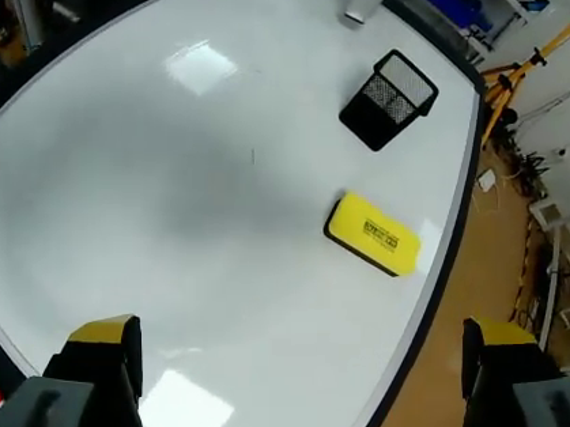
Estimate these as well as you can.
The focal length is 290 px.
The camera is separated from point (250,106) by 322 mm.
The distance between the lens and point (154,331) is 225 mm.
The nearer to the camera, of point (76,274) and point (476,363), is point (476,363).
The actual distance between point (76,274) and point (154,331) is close to 92 mm.
From the camera's viewpoint, the farther of point (374,397) and point (229,57) is point (229,57).
